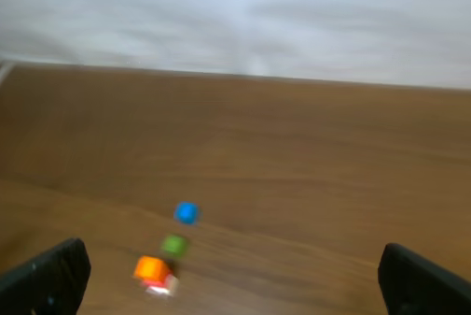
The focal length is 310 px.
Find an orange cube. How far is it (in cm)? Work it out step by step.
Position in the image: (153, 271)
Edge pixels: (138, 263), (166, 277)
Apparent size = sqrt((166 - 138)^2 + (277 - 263)^2) = 31 px
Real size ≈ 4.7 cm
Depth = focal length * real size / apparent size = 310 * 4.7 / 31 = 47.0 cm
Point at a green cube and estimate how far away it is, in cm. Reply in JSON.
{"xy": [175, 243], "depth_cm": 51.0}
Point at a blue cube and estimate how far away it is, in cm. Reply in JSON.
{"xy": [187, 211], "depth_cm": 53.6}
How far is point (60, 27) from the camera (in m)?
0.762
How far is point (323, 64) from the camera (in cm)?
64.8
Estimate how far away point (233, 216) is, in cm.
52.7
